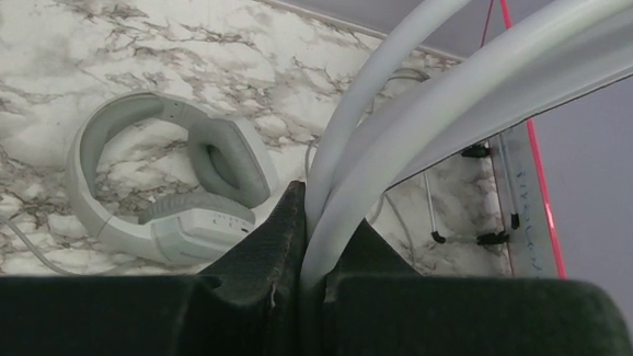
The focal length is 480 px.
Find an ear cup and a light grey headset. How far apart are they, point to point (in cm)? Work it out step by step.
Ear cup: pixel (169, 205), depth: about 45.8 cm
Light grey headset: pixel (195, 224), depth: about 44.8 cm
Offset across the image: about 3.3 cm
Depth offset = 45.8 - 44.8 = 1.0 cm
Straight-line distance = sqrt(offset across the image^2 + depth offset^2) = sqrt(3.3^2 + 1.0^2) = 3.4 cm
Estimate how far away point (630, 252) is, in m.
0.739
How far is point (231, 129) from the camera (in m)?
0.508
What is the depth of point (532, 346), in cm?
3.0
